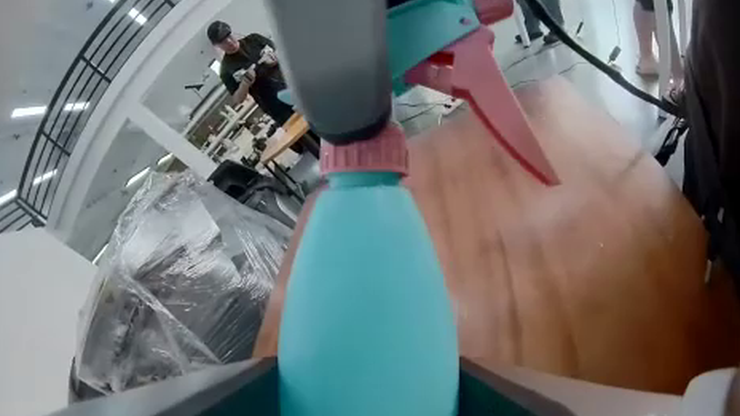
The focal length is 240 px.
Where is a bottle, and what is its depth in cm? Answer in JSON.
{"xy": [369, 349], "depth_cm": 6.3}
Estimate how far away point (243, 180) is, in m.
1.329
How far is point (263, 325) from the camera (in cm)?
39.6
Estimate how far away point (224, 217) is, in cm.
59.1
